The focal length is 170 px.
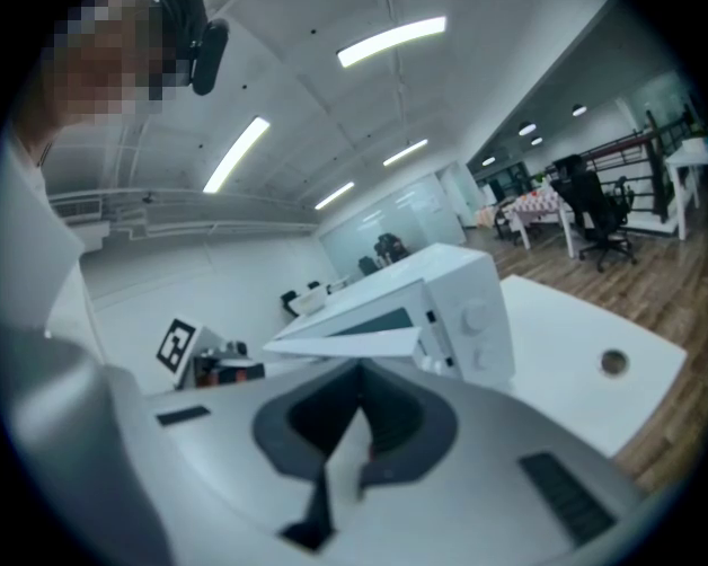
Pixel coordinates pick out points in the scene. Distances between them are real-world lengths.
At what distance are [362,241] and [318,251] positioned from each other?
154.6 centimetres

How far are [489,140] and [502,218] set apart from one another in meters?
1.92

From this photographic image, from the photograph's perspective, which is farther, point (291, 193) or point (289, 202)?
point (291, 193)

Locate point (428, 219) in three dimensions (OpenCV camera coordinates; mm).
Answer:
(2205, -1871, 4542)

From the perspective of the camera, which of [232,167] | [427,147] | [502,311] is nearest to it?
[502,311]

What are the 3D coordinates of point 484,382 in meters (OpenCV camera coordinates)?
(0.225, 0.177, 0.228)

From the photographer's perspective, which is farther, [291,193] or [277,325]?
[291,193]

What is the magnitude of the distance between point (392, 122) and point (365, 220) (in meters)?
2.86

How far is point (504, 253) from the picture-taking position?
7.919 feet

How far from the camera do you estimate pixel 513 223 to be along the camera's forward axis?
6.837 ft

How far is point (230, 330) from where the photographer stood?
8.161 ft

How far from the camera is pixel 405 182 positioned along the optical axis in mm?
4440

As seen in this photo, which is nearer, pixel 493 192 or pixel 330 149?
pixel 493 192

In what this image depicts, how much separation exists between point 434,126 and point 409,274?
19.557 feet

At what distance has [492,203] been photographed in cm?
249.4

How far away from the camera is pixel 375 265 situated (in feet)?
16.93

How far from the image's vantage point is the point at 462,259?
0.22 metres

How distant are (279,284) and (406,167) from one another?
4839 millimetres

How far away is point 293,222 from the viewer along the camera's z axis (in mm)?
4590

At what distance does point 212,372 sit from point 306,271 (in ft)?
15.84

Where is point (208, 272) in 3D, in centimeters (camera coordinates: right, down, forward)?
(-257.5, -16.5, 247.5)

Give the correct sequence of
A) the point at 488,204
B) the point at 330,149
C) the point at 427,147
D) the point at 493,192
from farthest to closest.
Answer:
1. the point at 427,147
2. the point at 330,149
3. the point at 488,204
4. the point at 493,192

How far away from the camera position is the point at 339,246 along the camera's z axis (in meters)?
5.44
